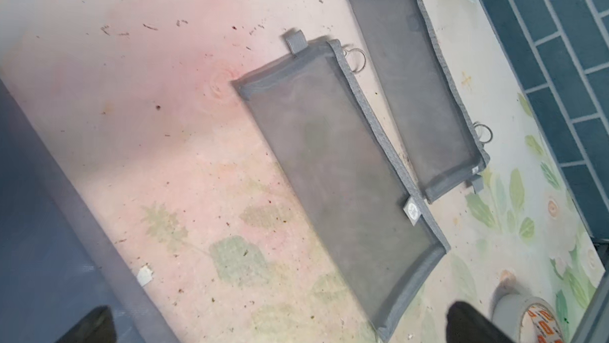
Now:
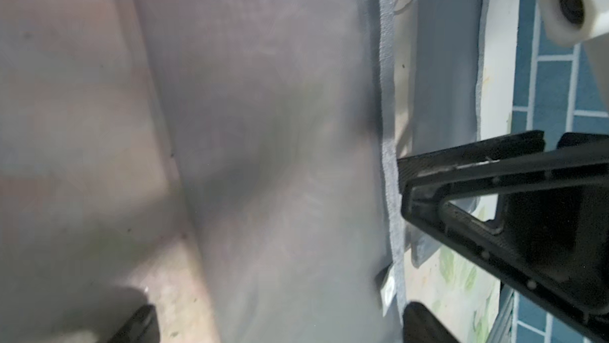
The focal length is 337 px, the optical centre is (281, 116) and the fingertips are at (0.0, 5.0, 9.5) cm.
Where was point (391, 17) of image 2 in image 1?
[353, 75]
